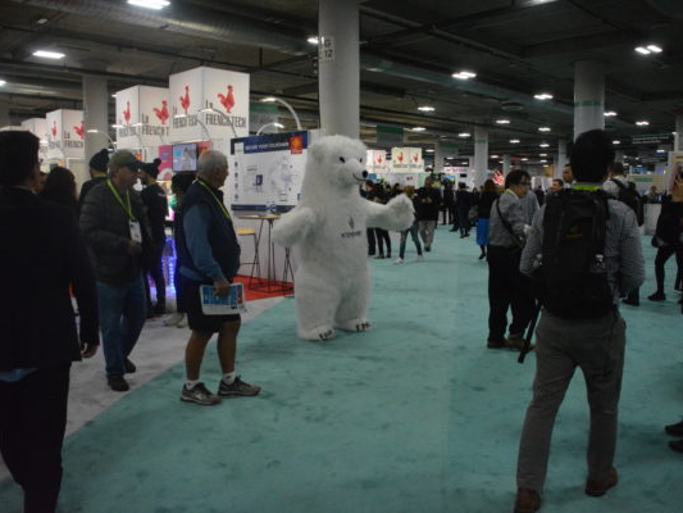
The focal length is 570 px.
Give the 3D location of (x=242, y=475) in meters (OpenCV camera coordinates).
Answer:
(-0.48, 1.06, 2.77)

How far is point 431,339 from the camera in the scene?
5237mm

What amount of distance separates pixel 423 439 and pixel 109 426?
184cm

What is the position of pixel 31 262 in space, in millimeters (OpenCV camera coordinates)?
(-1060, 20, 1964)

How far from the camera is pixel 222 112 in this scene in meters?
10.0

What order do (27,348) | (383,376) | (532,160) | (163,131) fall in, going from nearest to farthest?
(27,348)
(383,376)
(163,131)
(532,160)

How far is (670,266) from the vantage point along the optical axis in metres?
9.93

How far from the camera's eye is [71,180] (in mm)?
4395

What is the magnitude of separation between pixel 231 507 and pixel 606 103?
70.2 ft

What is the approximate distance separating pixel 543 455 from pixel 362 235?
3.13 m

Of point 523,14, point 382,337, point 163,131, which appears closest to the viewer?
point 382,337

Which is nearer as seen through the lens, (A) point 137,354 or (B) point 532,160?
(A) point 137,354

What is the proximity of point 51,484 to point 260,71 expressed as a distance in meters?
13.7

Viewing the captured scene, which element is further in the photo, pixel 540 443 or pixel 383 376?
pixel 383 376

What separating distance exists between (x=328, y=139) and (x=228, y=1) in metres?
5.99

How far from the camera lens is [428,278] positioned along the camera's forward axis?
8.69 meters

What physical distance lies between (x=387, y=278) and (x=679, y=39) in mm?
8707

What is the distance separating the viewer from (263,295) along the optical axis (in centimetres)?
752

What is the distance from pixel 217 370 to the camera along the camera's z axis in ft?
14.5

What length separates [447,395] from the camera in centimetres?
382

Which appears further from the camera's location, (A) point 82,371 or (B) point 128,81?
(B) point 128,81

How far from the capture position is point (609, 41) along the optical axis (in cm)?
1157

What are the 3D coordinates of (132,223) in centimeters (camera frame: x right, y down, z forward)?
(-144, -23, 395)
